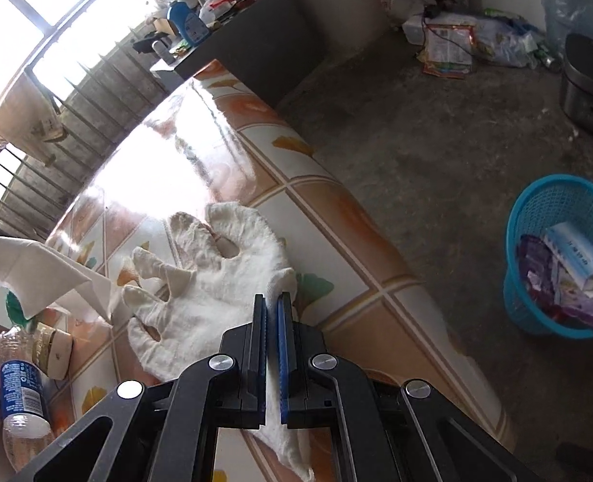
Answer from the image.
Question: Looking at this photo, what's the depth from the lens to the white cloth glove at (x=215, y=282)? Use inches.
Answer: 6.6 in

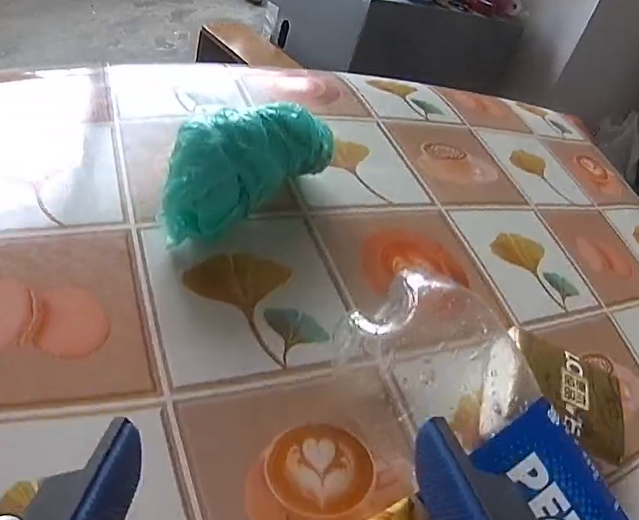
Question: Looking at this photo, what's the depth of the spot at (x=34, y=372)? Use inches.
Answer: 7.1 in

